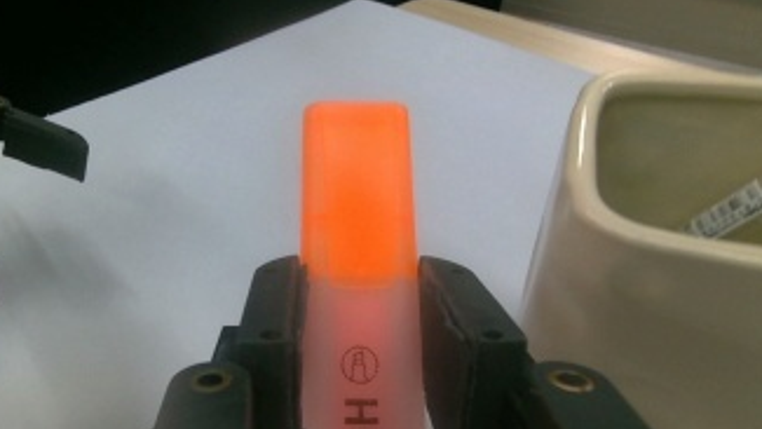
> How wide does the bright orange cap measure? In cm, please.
Approximately 1.9cm
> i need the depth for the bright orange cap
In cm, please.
Approximately 8.5cm
